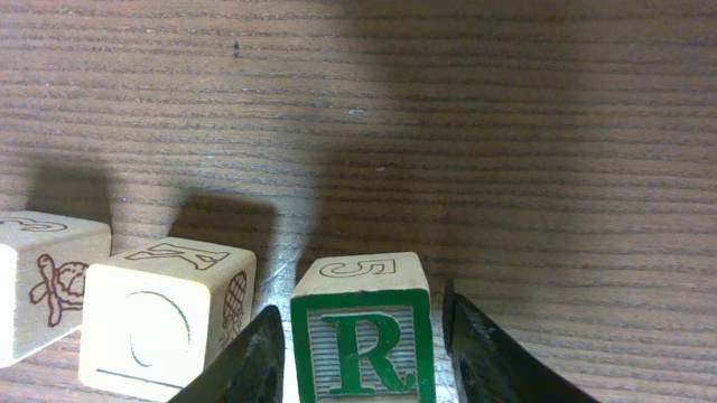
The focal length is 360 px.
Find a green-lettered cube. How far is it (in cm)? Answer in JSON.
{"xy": [362, 296], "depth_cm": 7.6}
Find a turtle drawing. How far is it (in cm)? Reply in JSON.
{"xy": [61, 287], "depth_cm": 9.5}
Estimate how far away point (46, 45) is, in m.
0.107
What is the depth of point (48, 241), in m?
0.091
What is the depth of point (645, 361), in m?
0.102
